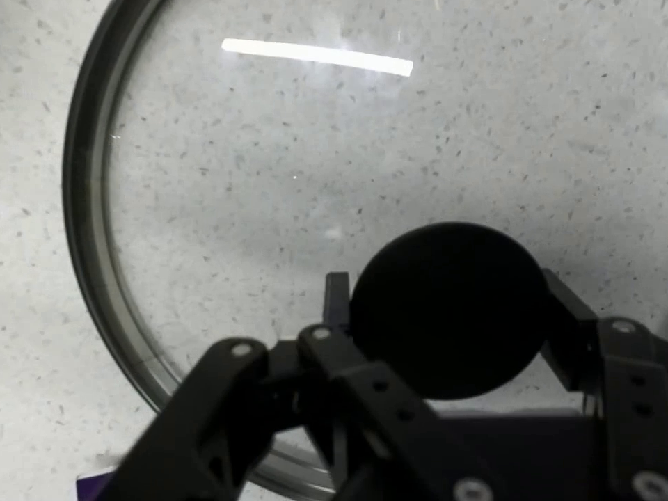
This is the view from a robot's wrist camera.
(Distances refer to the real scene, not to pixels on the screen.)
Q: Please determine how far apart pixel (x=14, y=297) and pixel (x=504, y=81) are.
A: about 22.9 centimeters
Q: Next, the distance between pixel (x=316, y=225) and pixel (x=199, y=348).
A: about 8.3 centimeters
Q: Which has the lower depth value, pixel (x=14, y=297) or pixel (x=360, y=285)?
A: pixel (x=360, y=285)
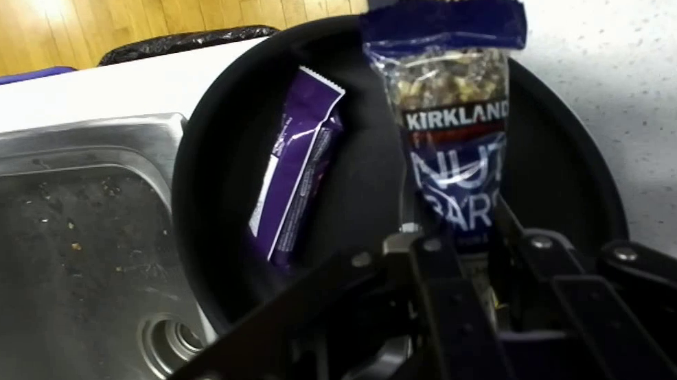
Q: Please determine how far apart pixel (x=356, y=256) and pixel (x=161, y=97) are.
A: about 31.3 centimeters
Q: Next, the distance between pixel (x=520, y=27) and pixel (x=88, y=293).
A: about 69.3 centimeters
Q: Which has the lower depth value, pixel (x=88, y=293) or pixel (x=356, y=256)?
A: pixel (x=356, y=256)
